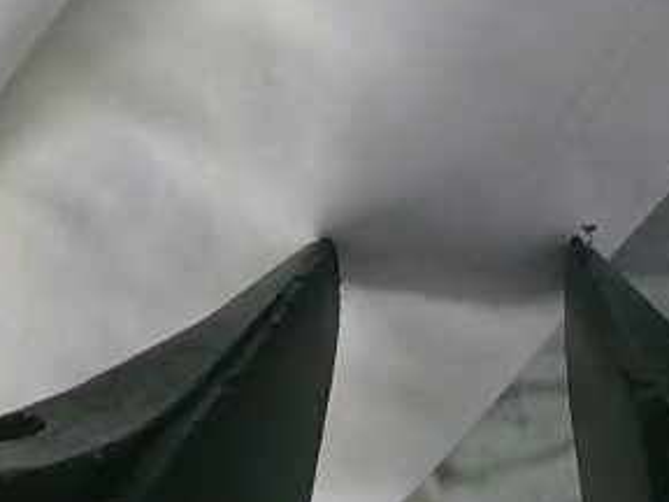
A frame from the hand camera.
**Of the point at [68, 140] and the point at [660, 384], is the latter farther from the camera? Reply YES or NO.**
NO

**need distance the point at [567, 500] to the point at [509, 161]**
8 cm

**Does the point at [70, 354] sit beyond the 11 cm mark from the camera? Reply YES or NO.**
YES

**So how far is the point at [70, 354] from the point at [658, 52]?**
11 cm

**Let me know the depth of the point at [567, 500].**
19 cm

